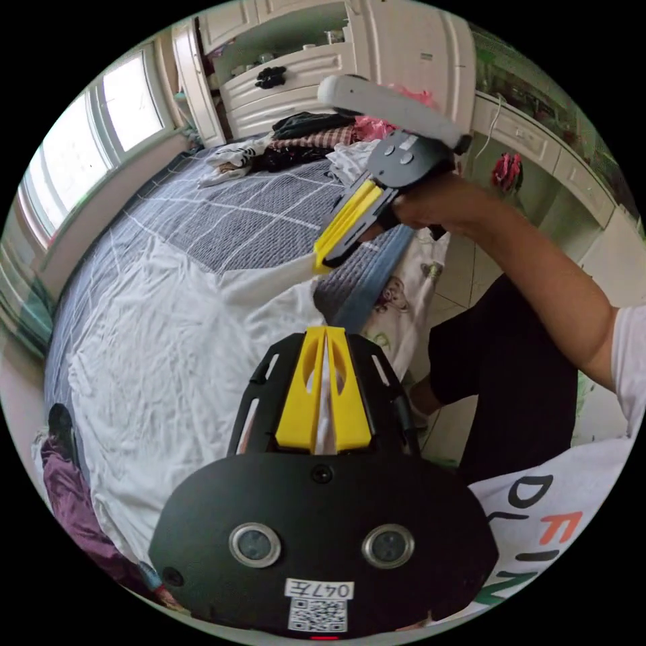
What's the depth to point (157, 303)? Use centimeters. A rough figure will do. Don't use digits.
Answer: thirty-three centimetres
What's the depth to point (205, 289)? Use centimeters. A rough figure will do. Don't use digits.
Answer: thirty-three centimetres
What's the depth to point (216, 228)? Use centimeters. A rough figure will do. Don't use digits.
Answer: forty-three centimetres
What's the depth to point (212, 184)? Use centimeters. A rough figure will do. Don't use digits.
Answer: sixty centimetres
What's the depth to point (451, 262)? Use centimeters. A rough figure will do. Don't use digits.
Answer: one hundred six centimetres
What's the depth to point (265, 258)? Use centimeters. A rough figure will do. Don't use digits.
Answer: thirty-five centimetres
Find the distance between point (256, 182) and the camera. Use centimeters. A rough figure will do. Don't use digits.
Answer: fifty-three centimetres
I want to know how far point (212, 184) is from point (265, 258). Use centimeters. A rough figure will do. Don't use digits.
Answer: sixty-eight centimetres
